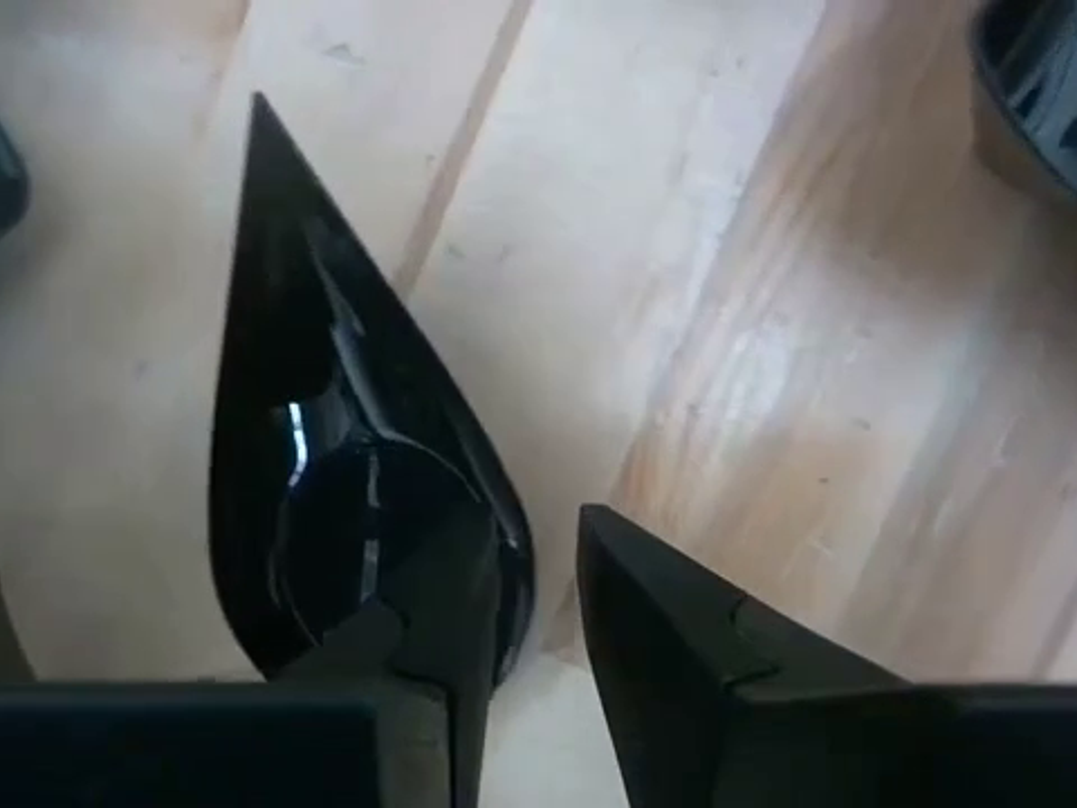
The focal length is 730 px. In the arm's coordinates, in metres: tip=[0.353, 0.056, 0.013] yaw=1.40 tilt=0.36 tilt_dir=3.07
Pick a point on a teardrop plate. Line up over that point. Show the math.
Teardrop plate: at (346, 506)
Going straight down, the gripper lands at: (532, 516)
Error right in the image: about -0.028 m
Error up in the image: about 0.003 m
Image right, in the arm's axes = (cos(yaw), sin(yaw)) = (cos(1.40), sin(1.40)) = (0.170, 0.985)
Image up, in the arm's axes = (-sin(yaw), cos(yaw)) = (-0.985, 0.170)
Move = error right * image right + error up * image up = -0.028 * (0.170, 0.985) + 0.003 * (-0.985, 0.170) = (-0.008, -0.027) m
Goal = tip + move = (0.353, 0.056) + (-0.008, -0.027) = (0.345, 0.029) m
Distance to move = sqrt((-0.008)^2 + (-0.027)^2) = 0.028 m
Lined up before the move (within 0.02 m)? 0.028 >= 0.02, so no
